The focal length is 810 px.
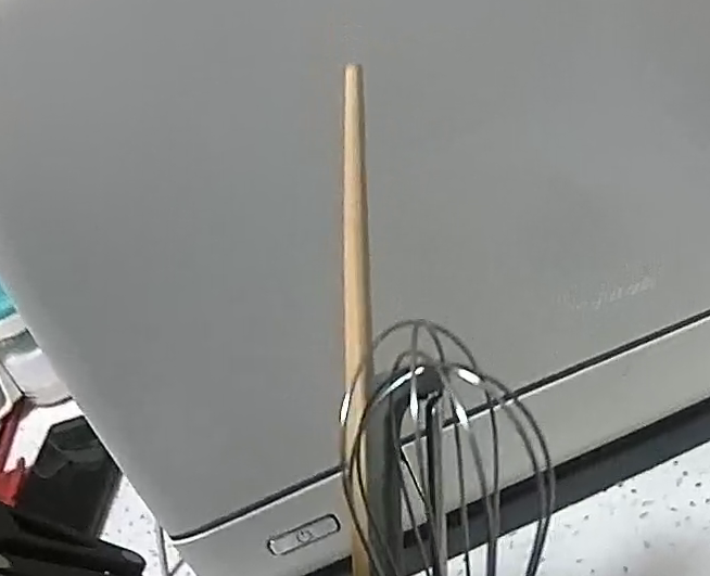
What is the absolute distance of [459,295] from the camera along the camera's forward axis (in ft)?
0.91

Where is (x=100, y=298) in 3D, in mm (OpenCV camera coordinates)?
(-80, 1, 248)

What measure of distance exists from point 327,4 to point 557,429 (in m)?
0.19

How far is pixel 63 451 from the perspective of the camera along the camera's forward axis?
1.632 feet

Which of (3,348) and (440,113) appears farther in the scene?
(3,348)

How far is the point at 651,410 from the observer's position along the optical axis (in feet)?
1.05

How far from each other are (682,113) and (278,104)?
0.14m

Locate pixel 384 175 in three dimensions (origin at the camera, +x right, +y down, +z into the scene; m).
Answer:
(0.009, -0.035, 0.252)

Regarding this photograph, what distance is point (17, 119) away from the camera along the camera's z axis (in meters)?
0.22

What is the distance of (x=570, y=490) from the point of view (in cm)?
33.0

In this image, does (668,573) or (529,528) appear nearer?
(668,573)

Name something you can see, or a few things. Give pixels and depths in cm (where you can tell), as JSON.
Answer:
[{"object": "large white appliance", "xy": [473, 132], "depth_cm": 25.2}, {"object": "whisk", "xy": [463, 447]}]

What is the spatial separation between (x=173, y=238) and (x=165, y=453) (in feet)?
0.27

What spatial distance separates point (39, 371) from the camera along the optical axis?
550 mm

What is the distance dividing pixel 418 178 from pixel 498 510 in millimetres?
152

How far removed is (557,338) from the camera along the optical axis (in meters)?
0.29

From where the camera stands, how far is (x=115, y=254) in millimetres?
243

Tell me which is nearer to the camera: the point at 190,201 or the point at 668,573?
the point at 190,201
